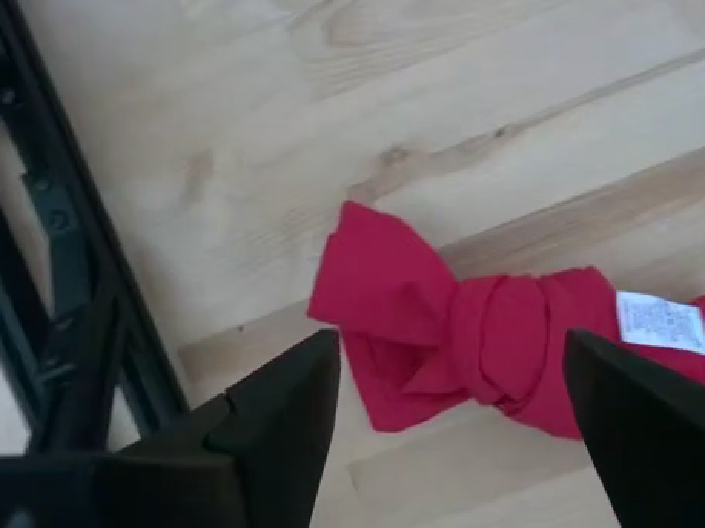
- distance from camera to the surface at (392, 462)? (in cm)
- That's 27.6 cm.
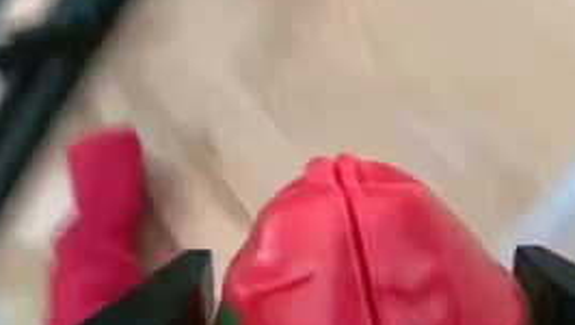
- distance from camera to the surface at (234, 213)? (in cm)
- That's 39.7 cm.
